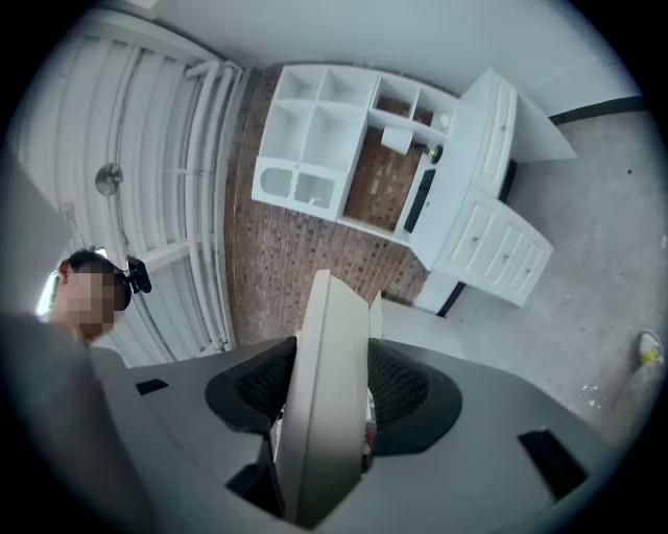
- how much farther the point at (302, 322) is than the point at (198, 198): 0.68m.
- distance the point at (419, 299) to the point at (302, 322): 1.34m.
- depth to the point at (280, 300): 1.79m.
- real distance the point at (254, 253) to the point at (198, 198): 0.79m.
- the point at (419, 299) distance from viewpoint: 1.42m.
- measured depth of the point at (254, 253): 1.62m.
